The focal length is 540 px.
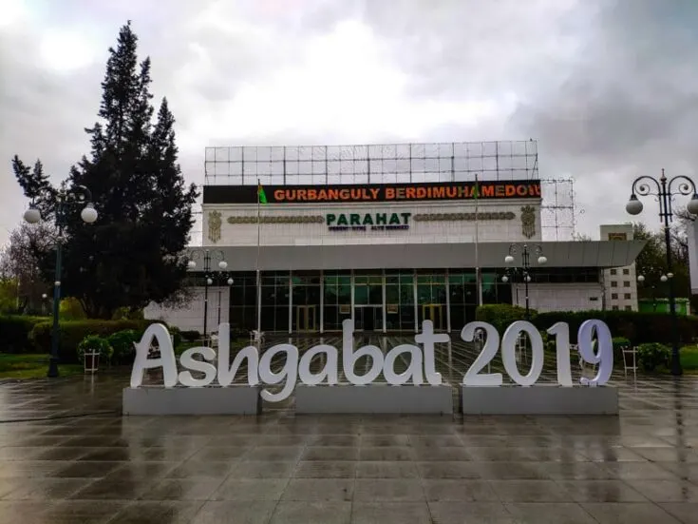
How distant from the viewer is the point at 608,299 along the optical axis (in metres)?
76.9

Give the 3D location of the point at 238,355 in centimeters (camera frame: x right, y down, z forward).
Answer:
(-238, 201, 1162)

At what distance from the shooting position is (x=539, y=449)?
27.3ft

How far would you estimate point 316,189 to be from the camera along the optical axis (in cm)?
5588

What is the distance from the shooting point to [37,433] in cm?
991

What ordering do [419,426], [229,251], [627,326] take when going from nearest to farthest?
[419,426] < [627,326] < [229,251]

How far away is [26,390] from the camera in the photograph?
15844 millimetres

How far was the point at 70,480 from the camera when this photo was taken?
6.93 metres

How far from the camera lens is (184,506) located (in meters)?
5.98

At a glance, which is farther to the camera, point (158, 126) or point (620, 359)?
point (158, 126)

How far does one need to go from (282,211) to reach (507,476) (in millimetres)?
50275

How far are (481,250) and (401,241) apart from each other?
29.7ft

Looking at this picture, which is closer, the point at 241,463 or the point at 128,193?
the point at 241,463

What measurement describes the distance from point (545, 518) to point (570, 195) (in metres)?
58.8

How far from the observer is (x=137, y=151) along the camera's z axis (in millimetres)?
29266

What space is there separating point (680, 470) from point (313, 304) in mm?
46088

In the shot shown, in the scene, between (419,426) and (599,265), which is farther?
(599,265)

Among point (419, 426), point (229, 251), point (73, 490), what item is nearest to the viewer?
point (73, 490)

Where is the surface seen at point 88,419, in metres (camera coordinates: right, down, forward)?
(-5.40, 3.27, 11.19)

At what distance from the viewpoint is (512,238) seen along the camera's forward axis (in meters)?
54.1

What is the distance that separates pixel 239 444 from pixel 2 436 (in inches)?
176

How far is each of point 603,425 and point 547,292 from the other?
43700 millimetres

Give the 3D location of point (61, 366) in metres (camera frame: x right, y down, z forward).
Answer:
(-12.00, 4.36, 22.47)
